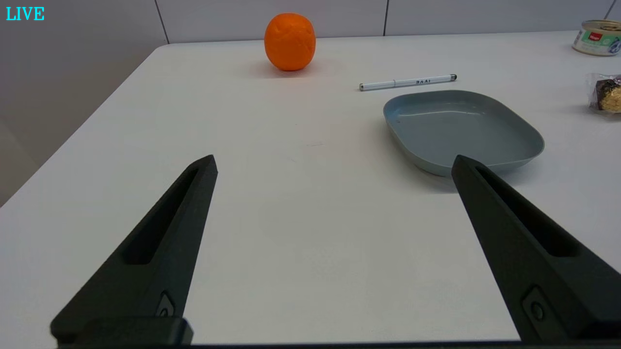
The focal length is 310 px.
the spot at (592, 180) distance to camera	274 mm
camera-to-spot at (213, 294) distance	202 mm
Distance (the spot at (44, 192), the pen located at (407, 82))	417 mm
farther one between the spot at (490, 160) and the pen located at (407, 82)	the pen located at (407, 82)
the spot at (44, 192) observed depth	279 mm
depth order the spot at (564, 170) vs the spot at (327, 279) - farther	the spot at (564, 170)
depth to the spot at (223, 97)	406 mm
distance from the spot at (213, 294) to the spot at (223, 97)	277 mm
